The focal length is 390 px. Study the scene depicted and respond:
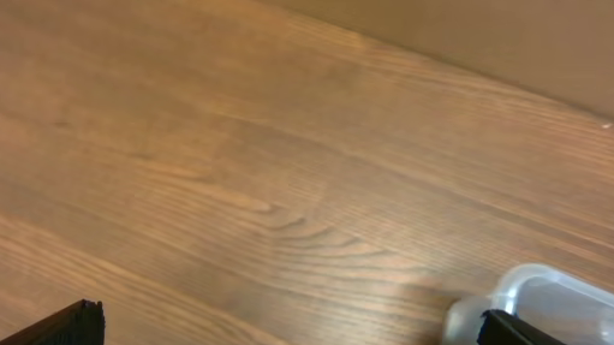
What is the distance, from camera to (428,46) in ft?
1.637

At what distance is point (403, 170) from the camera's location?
452 mm

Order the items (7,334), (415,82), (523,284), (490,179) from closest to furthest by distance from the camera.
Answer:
(523,284) < (7,334) < (490,179) < (415,82)

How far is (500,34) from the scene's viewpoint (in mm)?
448

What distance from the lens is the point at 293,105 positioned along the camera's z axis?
1.554 ft

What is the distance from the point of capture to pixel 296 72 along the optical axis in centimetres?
49.0

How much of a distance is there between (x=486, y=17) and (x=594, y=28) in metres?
0.101

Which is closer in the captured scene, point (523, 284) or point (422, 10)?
point (523, 284)

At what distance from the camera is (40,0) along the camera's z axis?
50.7 cm

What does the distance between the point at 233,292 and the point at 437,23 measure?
1.246 ft

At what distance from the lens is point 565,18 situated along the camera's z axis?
407 millimetres

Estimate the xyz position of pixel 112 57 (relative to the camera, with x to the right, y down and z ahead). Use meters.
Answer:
(-0.245, -0.145, 0.483)

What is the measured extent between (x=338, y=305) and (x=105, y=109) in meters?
0.350

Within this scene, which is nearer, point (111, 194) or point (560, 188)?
point (111, 194)

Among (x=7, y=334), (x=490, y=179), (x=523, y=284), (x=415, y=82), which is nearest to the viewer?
(x=523, y=284)

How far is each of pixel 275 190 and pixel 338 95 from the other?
0.143 m

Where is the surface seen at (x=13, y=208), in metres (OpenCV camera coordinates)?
(-0.320, 0.039, 0.407)

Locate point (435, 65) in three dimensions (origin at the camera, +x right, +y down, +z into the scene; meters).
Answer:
(0.162, -0.135, 0.507)

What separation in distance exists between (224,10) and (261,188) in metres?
0.254

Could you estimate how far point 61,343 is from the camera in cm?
7.6

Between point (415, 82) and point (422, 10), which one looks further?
point (415, 82)

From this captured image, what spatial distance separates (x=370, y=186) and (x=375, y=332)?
0.504ft

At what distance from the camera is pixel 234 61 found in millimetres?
491
